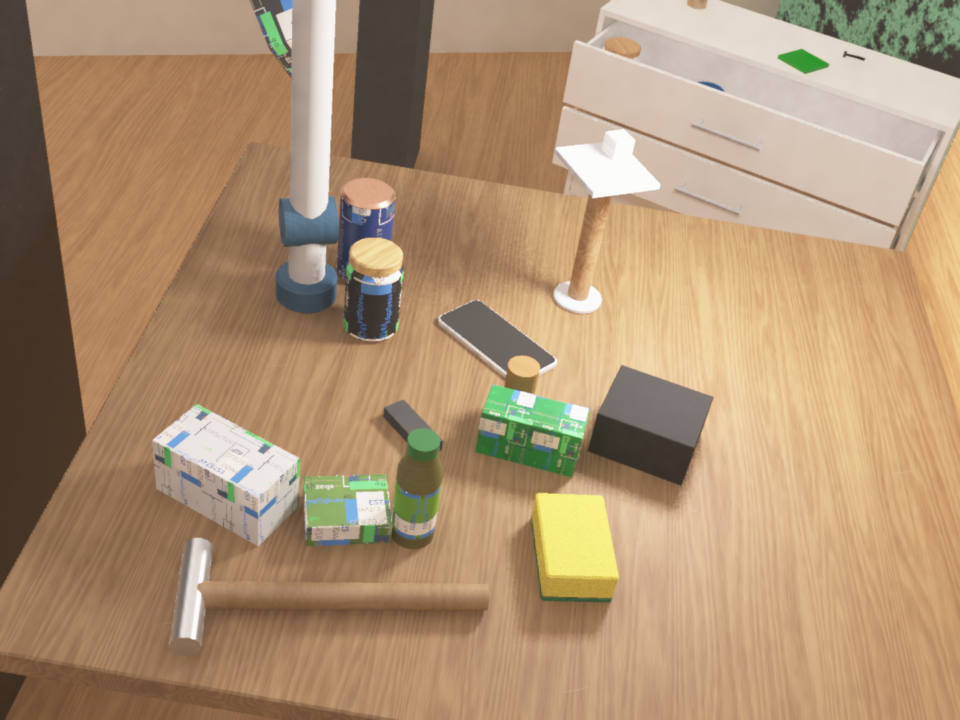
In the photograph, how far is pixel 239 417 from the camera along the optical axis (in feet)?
3.997

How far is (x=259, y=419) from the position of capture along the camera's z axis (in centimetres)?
122.0

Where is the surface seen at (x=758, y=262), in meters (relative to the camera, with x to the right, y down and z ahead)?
(0.385, -0.135, 1.572)

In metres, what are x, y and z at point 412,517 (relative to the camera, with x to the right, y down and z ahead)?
(-0.064, 0.150, 1.080)

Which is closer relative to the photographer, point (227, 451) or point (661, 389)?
point (227, 451)

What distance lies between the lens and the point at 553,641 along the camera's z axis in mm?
1047

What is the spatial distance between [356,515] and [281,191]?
620mm

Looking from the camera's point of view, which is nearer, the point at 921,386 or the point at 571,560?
the point at 571,560

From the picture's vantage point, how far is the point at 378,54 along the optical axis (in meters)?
3.000

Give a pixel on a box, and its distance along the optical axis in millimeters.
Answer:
(531, 430), 1182 millimeters

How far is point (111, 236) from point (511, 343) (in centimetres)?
196.3

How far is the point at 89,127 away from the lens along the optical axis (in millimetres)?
3410

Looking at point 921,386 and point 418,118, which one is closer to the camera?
point 921,386

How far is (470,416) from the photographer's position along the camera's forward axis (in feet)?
4.147

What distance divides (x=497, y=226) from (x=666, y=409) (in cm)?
44.7

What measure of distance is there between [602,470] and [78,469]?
1.773ft

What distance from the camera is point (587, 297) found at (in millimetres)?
1442

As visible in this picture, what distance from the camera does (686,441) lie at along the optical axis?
3.903 ft
